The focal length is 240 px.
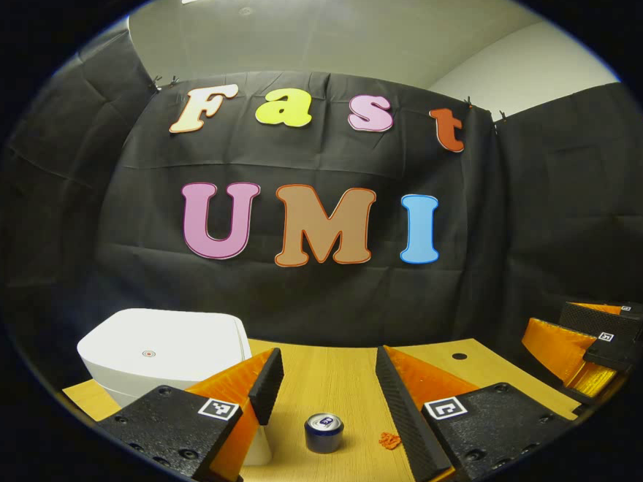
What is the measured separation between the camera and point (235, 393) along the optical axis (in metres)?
0.079

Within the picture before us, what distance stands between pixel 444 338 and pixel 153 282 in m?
1.126

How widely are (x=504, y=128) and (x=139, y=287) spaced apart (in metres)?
1.747

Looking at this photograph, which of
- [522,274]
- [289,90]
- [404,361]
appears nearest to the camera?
[404,361]

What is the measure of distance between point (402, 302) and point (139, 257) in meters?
0.975

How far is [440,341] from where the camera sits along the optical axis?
2.382 feet

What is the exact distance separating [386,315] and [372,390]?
33.0 cm

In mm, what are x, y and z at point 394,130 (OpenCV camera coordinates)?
(272, -477, 752)

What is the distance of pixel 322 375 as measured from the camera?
0.523 meters

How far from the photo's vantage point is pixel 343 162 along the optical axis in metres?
0.741

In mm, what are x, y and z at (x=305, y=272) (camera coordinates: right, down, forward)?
(-50, 115, 723)

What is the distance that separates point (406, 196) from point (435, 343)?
0.638m

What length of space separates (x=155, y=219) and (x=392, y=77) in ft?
6.397

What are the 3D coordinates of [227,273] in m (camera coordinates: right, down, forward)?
(-0.311, 0.123, 0.714)

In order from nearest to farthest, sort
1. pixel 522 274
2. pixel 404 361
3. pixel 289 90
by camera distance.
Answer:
1. pixel 404 361
2. pixel 522 274
3. pixel 289 90

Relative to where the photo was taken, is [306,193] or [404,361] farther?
[306,193]

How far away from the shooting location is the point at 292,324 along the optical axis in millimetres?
727

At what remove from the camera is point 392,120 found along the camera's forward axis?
0.758 meters

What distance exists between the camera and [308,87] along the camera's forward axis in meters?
0.759

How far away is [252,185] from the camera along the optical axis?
2.346 feet

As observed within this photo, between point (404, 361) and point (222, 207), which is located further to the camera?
point (222, 207)

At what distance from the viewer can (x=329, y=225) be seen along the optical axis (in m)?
0.724
